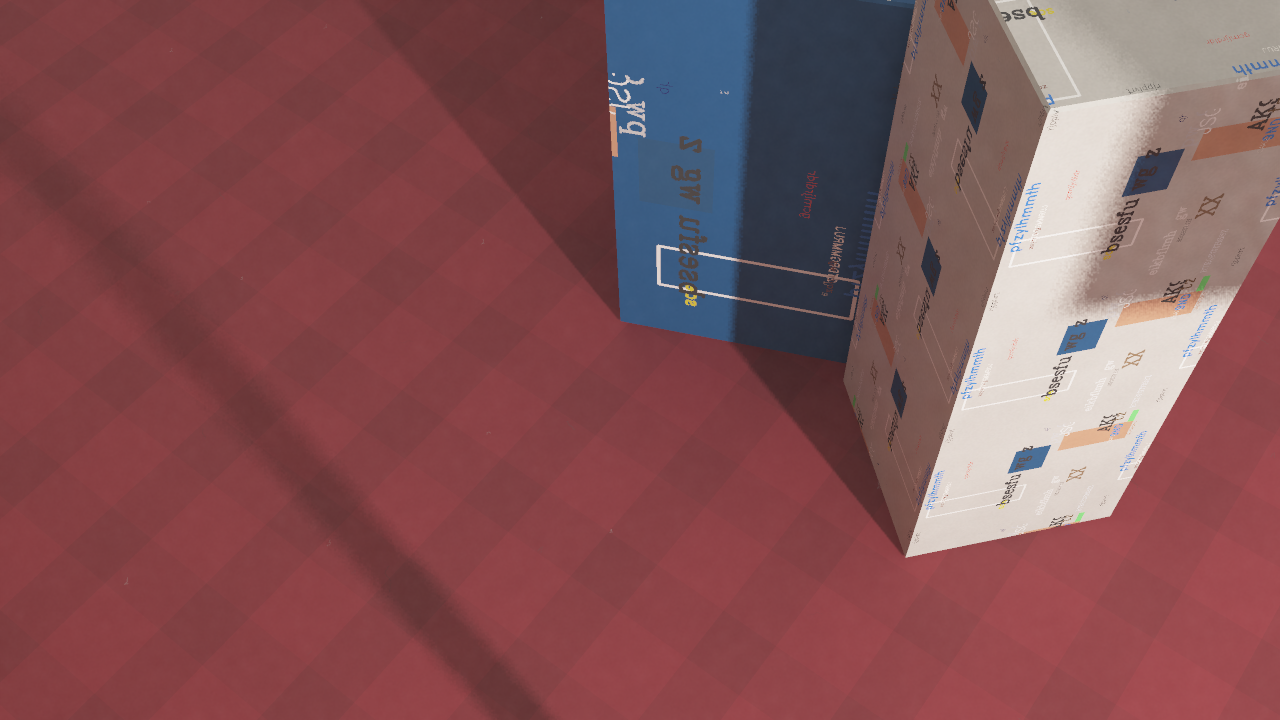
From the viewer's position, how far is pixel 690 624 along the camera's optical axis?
43.2 centimetres

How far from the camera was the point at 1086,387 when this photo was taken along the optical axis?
374mm

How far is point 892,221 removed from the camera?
391 millimetres

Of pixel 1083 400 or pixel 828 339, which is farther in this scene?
pixel 828 339

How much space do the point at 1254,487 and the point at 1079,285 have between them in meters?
0.170

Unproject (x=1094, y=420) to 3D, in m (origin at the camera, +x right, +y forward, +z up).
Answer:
(0.129, 0.391, -0.017)

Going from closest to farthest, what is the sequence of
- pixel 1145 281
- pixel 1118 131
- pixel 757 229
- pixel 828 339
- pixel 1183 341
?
pixel 1118 131 → pixel 1145 281 → pixel 1183 341 → pixel 757 229 → pixel 828 339

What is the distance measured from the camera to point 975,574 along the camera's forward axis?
44.0 cm

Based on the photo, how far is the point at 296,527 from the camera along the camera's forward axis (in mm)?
454

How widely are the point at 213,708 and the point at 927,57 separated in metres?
0.282

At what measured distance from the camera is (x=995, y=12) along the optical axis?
0.960 feet

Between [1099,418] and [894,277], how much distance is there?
0.070m

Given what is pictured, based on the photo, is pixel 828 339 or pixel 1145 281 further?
pixel 828 339

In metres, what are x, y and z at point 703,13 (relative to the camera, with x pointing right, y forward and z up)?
(0.017, 0.369, 0.093)

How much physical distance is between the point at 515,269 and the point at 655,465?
9.9cm

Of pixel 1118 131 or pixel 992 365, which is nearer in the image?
pixel 1118 131

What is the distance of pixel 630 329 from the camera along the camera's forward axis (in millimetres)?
496

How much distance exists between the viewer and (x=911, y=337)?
0.393 meters

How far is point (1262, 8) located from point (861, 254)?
0.162 m

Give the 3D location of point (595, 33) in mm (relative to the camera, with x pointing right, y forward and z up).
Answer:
(-19, 583, 139)

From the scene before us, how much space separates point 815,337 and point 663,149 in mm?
98

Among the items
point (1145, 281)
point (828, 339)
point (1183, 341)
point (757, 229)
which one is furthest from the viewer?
point (828, 339)

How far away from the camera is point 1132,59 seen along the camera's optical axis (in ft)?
0.929
